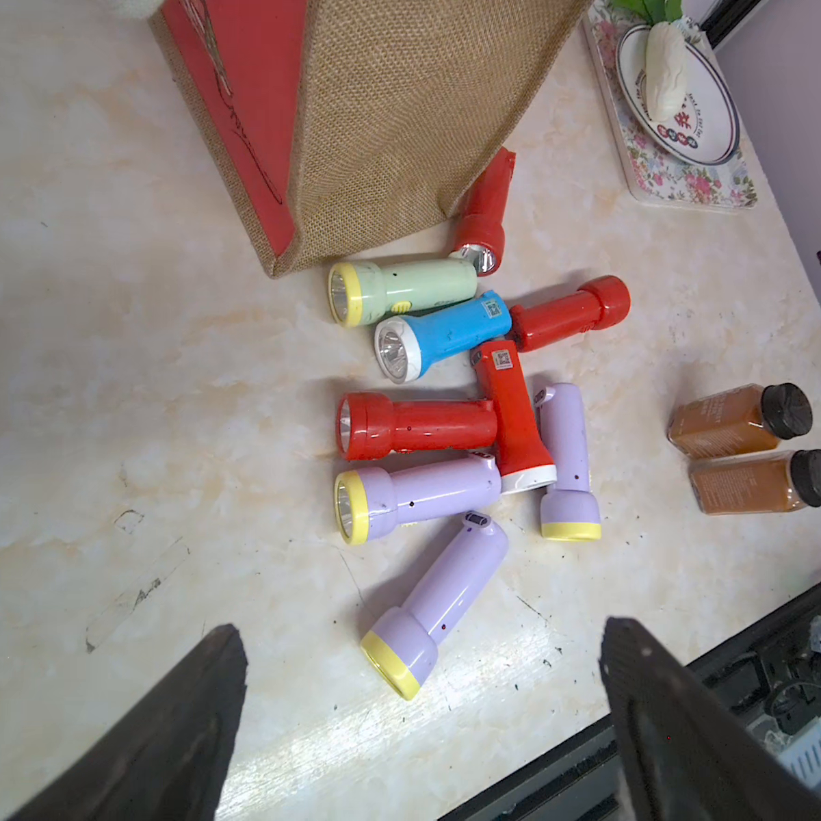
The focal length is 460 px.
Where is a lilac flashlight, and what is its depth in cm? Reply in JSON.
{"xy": [412, 628], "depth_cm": 29.1}
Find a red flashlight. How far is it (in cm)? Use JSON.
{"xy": [585, 312], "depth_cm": 41.6}
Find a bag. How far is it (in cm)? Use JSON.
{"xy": [357, 104], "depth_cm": 24.5}
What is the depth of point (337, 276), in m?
0.34
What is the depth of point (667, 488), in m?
0.45
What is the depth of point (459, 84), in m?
0.27
